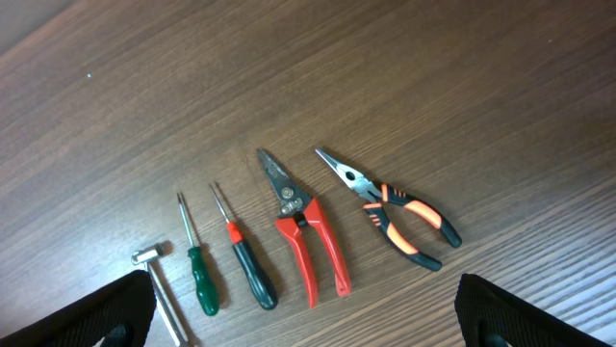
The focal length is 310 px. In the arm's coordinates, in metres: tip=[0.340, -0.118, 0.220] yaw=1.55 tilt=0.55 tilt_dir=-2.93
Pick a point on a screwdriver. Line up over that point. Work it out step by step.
Screwdriver: pixel (262, 287)
Going straight down, the gripper lands at: (337, 229)
Error right in the image ≈ -0.074 m
Error up in the image ≈ -0.058 m
Image right, in the arm's axes = (cos(yaw), sin(yaw)) = (cos(1.55), sin(1.55)) = (0.021, 1.000)
Image up, in the arm's axes = (-sin(yaw), cos(yaw)) = (-1.000, 0.021)
Move = error right × image right + error up × image up = -0.074 × (0.021, 1.000) + (-0.058) × (-1.000, 0.021) = (0.056, -0.075) m
Target = tip + move = (0.340, -0.118) + (0.056, -0.075) = (0.396, -0.193) m
Distance to move = √(0.056² + (-0.075)²) = 0.094 m
Already lined up (within 0.02 m)? 0.094 ≥ 0.02, so no
